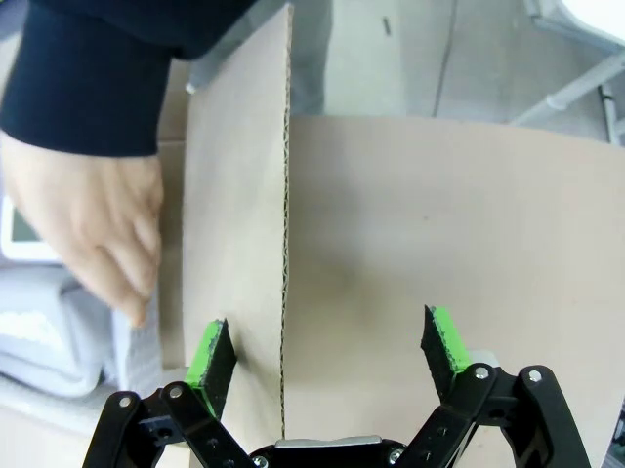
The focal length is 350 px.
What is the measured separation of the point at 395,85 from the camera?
46.56 inches

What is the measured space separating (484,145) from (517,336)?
0.628 ft

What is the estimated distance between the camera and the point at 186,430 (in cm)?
8.1

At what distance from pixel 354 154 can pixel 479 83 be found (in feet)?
3.797

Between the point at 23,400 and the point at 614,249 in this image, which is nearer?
the point at 23,400

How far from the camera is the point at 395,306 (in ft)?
1.029

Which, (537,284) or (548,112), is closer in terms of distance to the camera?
(537,284)

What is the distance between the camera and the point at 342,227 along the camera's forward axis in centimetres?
31.7

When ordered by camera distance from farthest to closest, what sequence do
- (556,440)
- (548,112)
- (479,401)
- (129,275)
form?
(548,112), (129,275), (479,401), (556,440)

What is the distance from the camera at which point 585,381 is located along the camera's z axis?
0.298m

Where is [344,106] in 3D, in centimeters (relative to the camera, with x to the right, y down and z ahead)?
(11.0, -47.8, 119.3)

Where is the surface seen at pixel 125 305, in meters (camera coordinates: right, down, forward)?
(-0.119, 0.040, 0.202)

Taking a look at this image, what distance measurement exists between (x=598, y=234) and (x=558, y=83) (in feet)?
4.211

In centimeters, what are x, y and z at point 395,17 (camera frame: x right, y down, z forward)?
(32.6, -88.8, 118.3)

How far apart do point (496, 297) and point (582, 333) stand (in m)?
0.126

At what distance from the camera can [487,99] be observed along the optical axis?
1.159m

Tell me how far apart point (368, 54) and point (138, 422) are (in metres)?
1.361

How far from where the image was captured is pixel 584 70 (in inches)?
44.37

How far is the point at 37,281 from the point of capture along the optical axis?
0.750ft

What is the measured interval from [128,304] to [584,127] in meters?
1.623

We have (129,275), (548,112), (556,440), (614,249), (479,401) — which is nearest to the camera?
(556,440)

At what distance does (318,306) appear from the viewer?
0.318 m

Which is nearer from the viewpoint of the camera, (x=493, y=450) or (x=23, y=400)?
(x=23, y=400)
